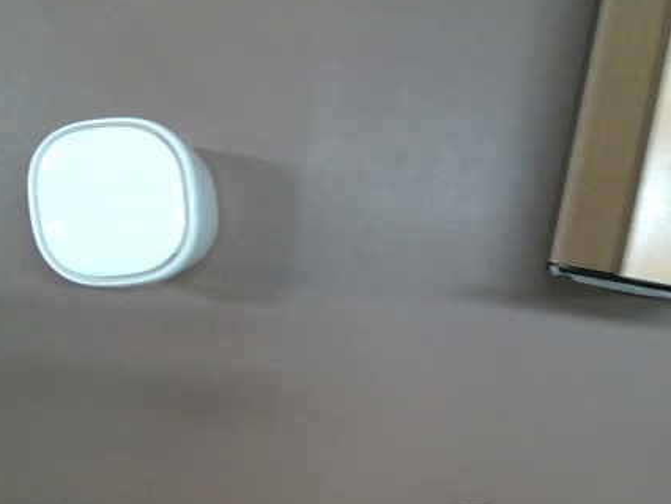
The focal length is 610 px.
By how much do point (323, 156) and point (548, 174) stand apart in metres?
0.226

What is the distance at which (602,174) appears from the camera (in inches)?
23.49

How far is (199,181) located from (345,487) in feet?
1.160

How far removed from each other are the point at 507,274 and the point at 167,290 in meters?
0.347

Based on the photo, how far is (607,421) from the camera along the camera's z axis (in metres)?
0.628

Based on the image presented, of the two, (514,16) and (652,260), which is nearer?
(652,260)

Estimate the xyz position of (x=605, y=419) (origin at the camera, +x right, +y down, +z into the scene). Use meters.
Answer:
(0.284, 0.177, 0.628)

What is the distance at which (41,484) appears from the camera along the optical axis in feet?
2.046

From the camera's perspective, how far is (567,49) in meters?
0.611

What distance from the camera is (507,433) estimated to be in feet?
2.058

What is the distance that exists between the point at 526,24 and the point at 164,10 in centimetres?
35.3

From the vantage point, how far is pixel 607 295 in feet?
2.040

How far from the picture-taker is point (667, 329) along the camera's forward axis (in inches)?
24.58

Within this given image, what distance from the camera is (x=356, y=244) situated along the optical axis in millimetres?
617

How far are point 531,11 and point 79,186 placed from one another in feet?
1.481

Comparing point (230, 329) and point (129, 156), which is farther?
point (230, 329)

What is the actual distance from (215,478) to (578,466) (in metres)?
0.386

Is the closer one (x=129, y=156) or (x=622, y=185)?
(x=129, y=156)

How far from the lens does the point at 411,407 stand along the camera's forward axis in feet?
2.050

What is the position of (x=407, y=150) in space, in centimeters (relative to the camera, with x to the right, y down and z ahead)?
(7.1, -10.0, 61.4)

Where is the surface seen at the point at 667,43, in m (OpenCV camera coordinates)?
(0.244, -0.153, 0.460)
